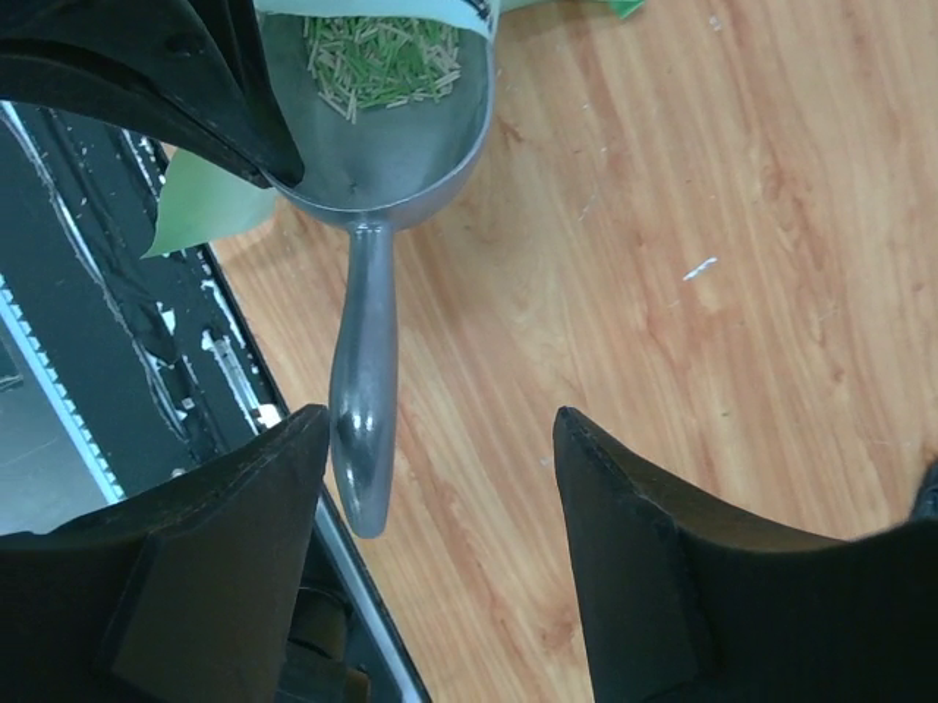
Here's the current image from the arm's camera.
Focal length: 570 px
### If I'm looking through this camera, how far away is the grey metal scoop?
213 mm

### Does reaching the grey metal scoop mean moving the hand left or right?
left

